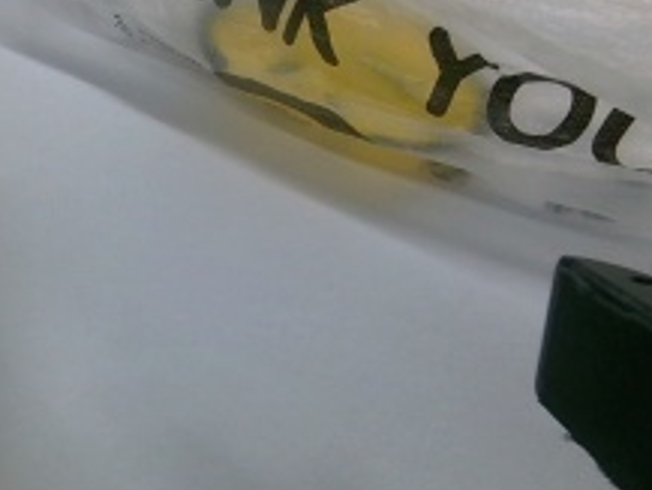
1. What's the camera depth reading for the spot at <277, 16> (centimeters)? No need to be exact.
22cm
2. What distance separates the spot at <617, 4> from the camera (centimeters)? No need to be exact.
17cm
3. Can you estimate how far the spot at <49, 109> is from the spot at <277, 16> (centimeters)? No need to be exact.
10cm
